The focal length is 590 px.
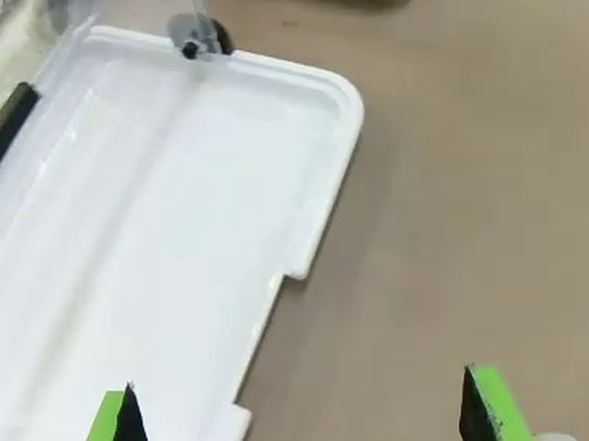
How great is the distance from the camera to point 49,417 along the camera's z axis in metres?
0.392

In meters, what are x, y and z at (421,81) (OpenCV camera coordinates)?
(0.113, -0.124, 0.507)

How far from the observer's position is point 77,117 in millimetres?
508

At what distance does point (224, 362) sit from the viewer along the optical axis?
1.318 ft

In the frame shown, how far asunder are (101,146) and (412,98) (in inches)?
10.86

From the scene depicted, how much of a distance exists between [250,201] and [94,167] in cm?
14.3

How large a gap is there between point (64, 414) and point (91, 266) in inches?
4.64

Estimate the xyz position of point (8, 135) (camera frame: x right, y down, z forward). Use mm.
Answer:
(-144, -43, 270)

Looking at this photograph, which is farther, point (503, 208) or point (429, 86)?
point (429, 86)

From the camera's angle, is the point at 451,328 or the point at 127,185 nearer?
the point at 451,328

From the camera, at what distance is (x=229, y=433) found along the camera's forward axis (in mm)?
368

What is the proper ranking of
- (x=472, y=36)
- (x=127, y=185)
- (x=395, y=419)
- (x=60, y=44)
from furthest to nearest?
1. (x=472, y=36)
2. (x=127, y=185)
3. (x=395, y=419)
4. (x=60, y=44)

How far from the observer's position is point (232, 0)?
564 millimetres

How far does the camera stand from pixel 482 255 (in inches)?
17.14

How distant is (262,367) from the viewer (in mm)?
410

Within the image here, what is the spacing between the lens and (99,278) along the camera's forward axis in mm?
439

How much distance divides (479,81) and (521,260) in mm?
172

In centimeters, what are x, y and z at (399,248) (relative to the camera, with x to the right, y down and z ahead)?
(8.0, 2.2, 44.2)

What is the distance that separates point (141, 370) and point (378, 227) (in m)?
0.208

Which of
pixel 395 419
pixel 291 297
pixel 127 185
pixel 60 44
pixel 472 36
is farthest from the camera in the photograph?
pixel 472 36

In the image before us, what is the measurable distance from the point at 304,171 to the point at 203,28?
0.468 feet

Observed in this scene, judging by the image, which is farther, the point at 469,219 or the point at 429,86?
the point at 429,86

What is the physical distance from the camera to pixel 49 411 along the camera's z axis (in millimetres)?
394
